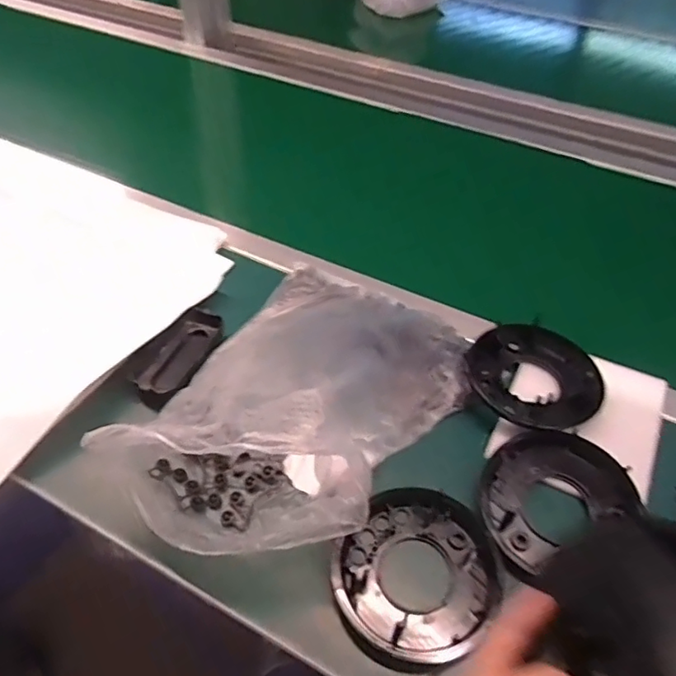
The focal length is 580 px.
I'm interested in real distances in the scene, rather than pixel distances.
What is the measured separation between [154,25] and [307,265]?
2.639 ft

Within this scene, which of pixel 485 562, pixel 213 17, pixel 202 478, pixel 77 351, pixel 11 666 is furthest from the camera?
pixel 213 17

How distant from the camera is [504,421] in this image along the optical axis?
54.1cm

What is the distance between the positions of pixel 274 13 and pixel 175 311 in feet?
4.102

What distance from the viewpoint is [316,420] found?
0.374 meters

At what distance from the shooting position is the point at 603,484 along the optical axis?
487 millimetres

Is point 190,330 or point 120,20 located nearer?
point 190,330

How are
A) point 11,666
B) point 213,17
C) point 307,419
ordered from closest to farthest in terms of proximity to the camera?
point 307,419 < point 11,666 < point 213,17

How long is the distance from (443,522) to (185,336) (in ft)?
1.043

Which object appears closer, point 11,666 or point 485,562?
point 485,562

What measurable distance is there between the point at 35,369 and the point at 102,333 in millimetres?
73

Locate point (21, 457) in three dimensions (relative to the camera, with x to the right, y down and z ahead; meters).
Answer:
(-0.284, 0.107, 0.517)

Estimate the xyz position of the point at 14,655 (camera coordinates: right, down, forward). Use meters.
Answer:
(-0.392, 0.385, 0.697)

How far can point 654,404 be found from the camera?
0.559 metres

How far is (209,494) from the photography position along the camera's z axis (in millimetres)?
499

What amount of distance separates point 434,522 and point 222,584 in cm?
17.8

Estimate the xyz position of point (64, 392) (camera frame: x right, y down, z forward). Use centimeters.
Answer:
(-26.4, 5.3, 55.6)

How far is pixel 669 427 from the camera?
21.62 inches

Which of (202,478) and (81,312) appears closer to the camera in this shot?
(202,478)

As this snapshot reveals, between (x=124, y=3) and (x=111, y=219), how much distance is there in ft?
2.303

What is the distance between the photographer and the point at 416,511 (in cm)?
49.1

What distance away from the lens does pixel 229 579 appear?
445 millimetres

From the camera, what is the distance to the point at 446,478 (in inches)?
23.26
